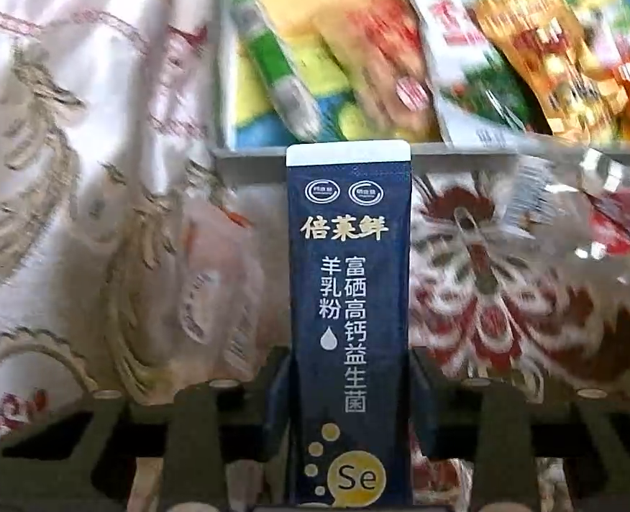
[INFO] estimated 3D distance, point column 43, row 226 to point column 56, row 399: 6.1 centimeters
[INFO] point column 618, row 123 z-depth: 26.3 centimeters
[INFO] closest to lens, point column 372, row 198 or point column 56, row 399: Point column 372, row 198
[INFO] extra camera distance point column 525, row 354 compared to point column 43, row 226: 4.1 centimeters
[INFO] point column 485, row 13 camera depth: 27.2 centimeters
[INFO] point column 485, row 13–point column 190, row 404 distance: 27.1 centimeters
